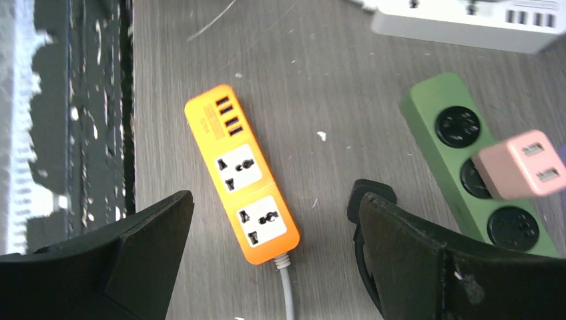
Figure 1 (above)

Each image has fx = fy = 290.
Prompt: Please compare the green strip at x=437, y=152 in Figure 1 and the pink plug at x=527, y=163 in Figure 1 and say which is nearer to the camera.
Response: The pink plug, I think.

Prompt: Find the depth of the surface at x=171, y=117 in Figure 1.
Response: Around 29.7 centimetres.

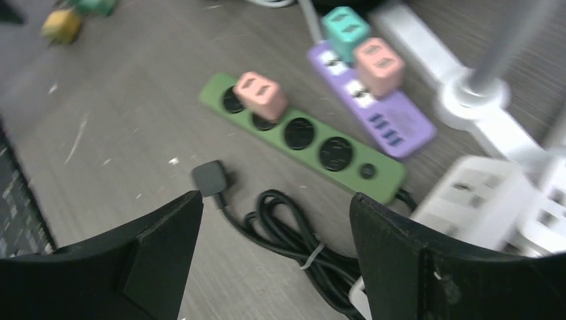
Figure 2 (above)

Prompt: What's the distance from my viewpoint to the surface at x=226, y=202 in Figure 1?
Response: The surface at x=226, y=202 in Figure 1 sits about 24.5 centimetres away.

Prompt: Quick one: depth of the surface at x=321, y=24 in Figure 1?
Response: About 29.7 centimetres.

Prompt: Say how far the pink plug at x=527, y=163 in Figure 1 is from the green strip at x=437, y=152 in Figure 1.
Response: 6.3 centimetres

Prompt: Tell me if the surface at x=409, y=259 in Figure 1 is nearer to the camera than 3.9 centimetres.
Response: Nope.

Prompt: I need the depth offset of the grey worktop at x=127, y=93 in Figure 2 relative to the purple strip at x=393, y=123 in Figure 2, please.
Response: Around 13.9 centimetres deeper.

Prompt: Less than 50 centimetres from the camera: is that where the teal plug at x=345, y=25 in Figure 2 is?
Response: Yep.

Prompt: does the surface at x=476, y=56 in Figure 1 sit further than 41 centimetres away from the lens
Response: Nope.

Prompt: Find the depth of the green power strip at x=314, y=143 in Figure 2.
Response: Estimated at 29.8 centimetres.

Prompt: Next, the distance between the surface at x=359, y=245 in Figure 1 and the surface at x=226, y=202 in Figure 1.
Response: The distance is about 11.7 centimetres.

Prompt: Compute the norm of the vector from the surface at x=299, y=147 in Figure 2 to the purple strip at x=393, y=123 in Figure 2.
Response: approx 9.6 centimetres

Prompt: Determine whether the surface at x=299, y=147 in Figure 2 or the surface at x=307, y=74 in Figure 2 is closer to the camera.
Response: Looks like the surface at x=299, y=147 in Figure 2.

